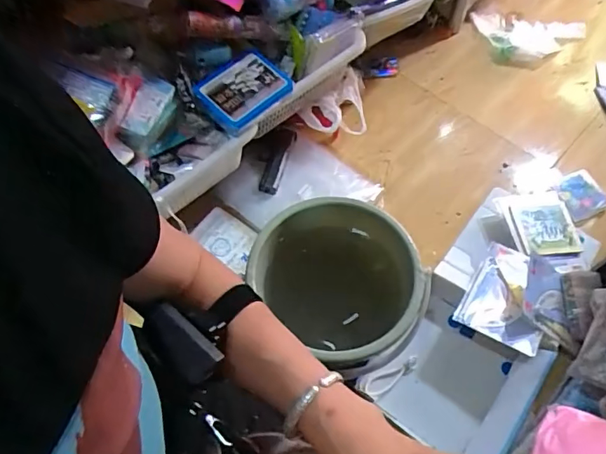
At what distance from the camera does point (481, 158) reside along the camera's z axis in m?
1.054

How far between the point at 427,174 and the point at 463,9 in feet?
1.704

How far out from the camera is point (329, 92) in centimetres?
101.7

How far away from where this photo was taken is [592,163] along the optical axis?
1.089 meters

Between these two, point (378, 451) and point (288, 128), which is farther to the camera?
point (288, 128)

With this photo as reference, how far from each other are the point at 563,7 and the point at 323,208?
4.046ft

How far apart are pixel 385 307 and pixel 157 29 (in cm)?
59.1

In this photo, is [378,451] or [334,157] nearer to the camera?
[378,451]

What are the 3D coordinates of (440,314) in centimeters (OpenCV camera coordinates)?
(25.1, 15.9, 87.9)

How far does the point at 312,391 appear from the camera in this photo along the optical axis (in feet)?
1.087

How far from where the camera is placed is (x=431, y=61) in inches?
46.94

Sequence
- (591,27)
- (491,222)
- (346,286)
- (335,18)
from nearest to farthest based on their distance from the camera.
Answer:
1. (346,286)
2. (335,18)
3. (491,222)
4. (591,27)

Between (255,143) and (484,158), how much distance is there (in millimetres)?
505

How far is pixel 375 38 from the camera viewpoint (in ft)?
3.415

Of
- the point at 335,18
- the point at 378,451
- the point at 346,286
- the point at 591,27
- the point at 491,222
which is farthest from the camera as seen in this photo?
the point at 591,27

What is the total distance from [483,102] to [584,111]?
22.9 cm

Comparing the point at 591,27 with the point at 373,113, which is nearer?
the point at 373,113

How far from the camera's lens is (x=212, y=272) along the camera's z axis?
1.277ft

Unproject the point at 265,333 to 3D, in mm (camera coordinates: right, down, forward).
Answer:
(-29, 81, 365)

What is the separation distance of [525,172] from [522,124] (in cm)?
18.5

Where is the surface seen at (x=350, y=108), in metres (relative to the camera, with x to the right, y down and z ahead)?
(0.108, -0.271, 1.102)

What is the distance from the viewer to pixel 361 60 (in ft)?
3.995

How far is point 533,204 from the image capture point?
3.280 ft
